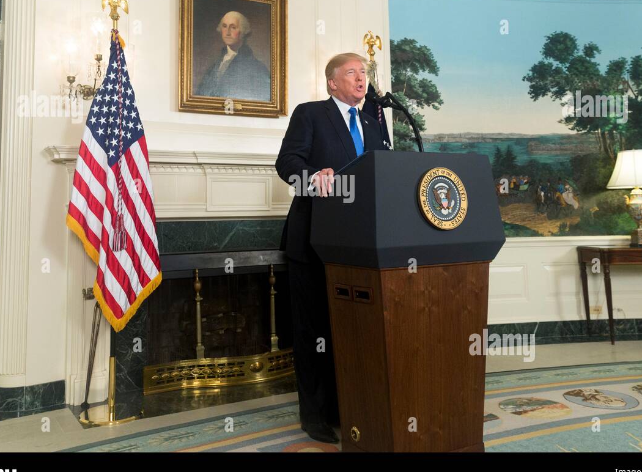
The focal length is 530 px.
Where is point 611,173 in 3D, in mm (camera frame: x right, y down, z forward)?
(3202, -692, 5856)

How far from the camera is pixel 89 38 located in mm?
3891

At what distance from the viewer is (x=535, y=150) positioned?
5.79m

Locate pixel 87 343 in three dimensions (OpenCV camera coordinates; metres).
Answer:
(-1.64, 0.75, 3.77)

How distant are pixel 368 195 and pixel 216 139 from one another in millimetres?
2776

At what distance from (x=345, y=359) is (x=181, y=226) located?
237 centimetres

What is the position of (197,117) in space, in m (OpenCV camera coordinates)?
(-1.02, -0.98, 4.37)

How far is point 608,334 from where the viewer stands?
5.75 meters

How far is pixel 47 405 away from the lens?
3645mm

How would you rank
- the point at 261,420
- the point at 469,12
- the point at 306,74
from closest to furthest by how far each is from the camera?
the point at 261,420, the point at 306,74, the point at 469,12

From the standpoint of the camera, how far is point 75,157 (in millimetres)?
3632

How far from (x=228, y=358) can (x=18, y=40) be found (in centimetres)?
272

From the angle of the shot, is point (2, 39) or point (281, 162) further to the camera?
point (2, 39)

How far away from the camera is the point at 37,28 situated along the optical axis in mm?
3702

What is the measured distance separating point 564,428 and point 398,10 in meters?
4.38

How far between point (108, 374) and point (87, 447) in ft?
2.99

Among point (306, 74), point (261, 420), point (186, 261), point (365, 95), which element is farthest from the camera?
point (306, 74)

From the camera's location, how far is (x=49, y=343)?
3.67 metres

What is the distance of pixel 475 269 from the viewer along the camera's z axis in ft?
7.06

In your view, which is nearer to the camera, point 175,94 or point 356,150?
point 356,150

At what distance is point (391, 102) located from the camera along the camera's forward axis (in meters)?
2.20

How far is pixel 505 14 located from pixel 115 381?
209 inches

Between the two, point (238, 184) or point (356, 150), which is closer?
point (356, 150)
